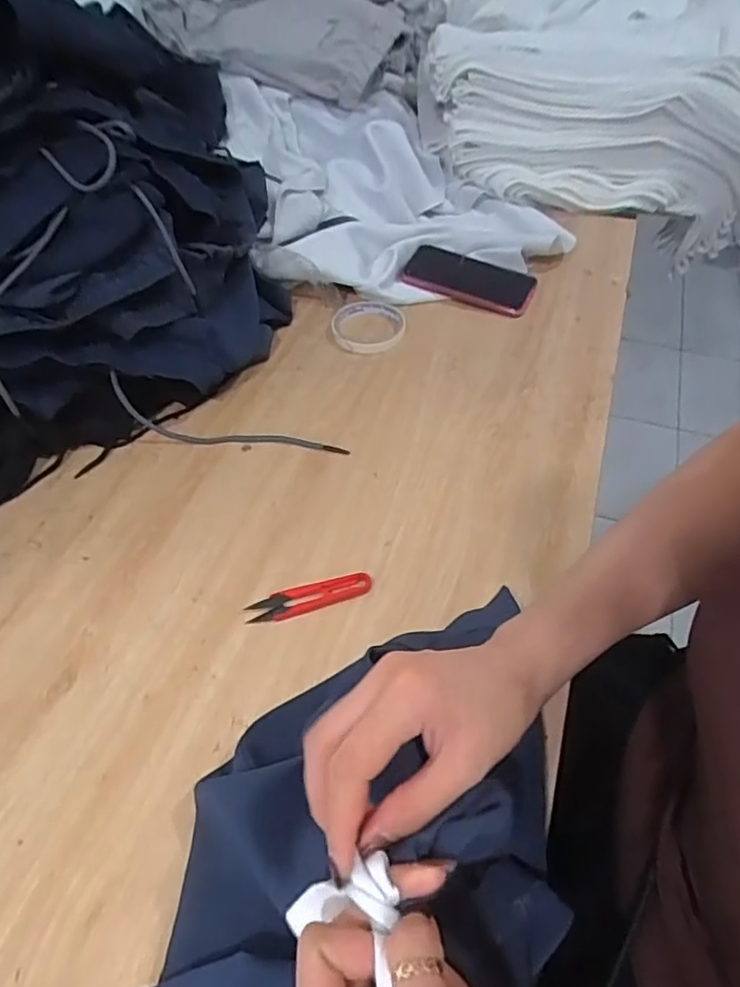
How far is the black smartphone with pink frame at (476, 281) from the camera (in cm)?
77.4
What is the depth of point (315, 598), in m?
0.49
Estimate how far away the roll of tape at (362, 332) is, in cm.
73.4
